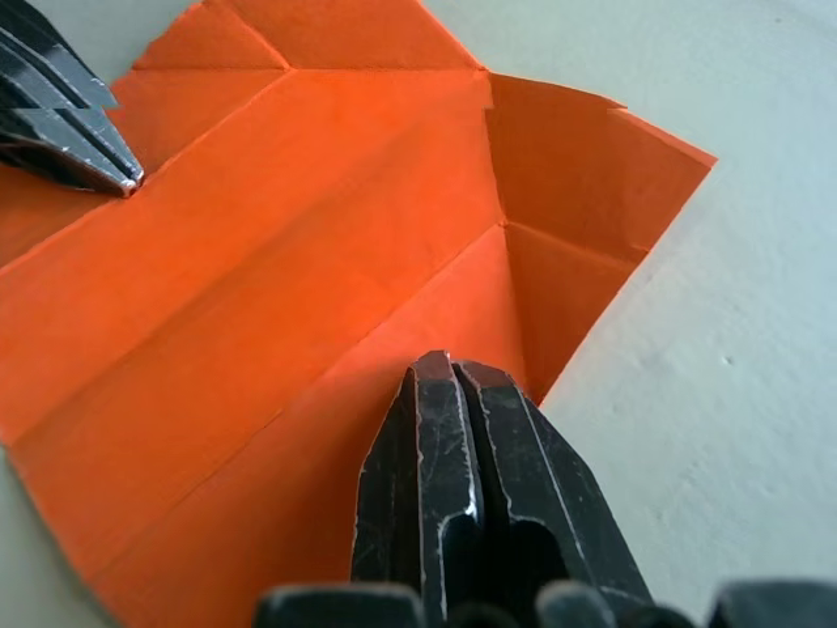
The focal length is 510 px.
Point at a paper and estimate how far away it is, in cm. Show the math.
Position in the image: (364, 202)
Opposite edges: (34, 499), (498, 75)
Apparent size = sqrt((498 - 34)^2 + (499 - 75)^2) = 629 px
Physical size ≈ 14.2 cm
Depth = focal length * physical size / apparent size = 510 * 14.2 / 629 = 11.5 cm
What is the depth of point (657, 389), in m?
0.101
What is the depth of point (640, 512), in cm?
9.0
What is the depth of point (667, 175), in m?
0.117
